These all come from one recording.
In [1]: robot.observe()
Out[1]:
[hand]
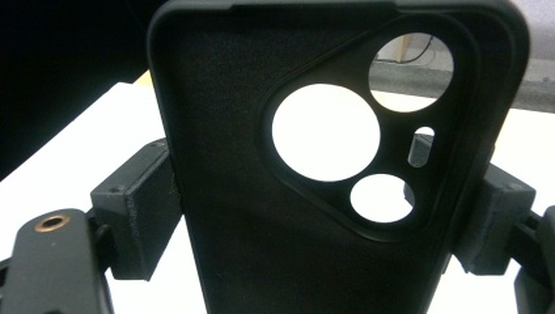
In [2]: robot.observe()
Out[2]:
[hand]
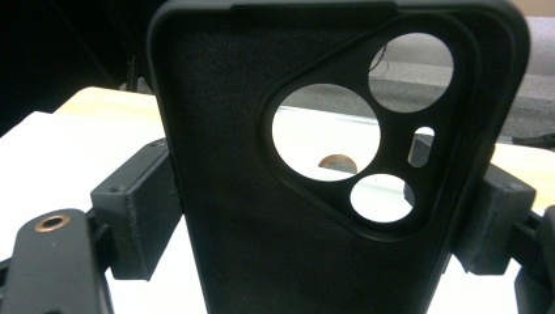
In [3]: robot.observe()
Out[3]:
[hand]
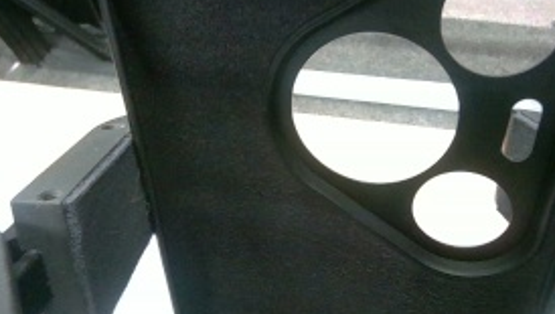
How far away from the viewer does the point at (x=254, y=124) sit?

Approximately 7.7cm

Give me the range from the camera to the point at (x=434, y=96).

Approximately 118.3cm

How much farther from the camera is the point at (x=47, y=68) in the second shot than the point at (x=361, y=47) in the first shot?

110.7cm

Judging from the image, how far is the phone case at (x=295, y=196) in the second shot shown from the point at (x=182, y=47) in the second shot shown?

Approximately 4.7cm

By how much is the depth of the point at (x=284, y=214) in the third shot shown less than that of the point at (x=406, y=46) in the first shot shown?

145.8cm

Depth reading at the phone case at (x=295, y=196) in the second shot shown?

Approximately 7.9cm

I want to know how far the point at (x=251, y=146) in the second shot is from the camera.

Approximately 7.6cm

